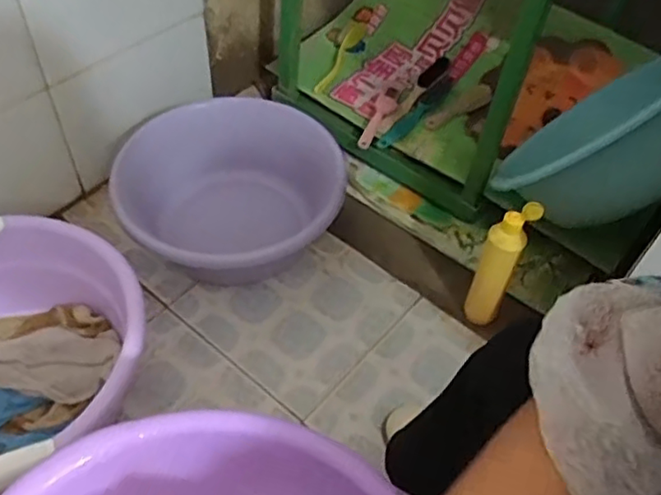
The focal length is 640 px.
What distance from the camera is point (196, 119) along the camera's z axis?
3.605 feet

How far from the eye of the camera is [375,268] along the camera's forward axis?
3.511ft

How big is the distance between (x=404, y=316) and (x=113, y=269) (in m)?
0.446

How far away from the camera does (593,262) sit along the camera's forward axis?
1106mm

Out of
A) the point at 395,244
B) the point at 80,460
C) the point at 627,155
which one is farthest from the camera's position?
the point at 395,244

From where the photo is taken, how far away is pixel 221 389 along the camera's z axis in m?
0.938

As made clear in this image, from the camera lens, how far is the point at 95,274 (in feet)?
2.994

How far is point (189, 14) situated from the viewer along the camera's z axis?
3.719 feet

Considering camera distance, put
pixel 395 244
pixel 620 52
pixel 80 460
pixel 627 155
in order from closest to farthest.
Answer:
pixel 80 460, pixel 627 155, pixel 395 244, pixel 620 52

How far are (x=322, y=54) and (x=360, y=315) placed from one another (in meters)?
0.620

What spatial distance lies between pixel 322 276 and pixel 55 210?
487 mm

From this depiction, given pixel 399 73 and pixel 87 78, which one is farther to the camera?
pixel 399 73

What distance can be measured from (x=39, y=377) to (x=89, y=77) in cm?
47.4

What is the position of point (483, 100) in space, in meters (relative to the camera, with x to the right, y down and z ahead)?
(0.300, -0.289, 1.255)

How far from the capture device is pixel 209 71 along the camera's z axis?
3.989 feet

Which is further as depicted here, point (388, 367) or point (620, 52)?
point (620, 52)

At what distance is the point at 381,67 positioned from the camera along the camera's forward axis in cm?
131.4

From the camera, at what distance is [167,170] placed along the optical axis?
3.659 feet

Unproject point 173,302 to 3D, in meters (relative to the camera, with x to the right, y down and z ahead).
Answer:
(-0.255, 0.088, 1.030)

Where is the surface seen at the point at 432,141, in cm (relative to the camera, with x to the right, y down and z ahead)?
(19.4, -20.3, 121.7)

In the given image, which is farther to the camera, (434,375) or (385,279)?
(385,279)

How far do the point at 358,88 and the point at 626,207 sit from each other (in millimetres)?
556

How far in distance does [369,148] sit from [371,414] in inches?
19.82
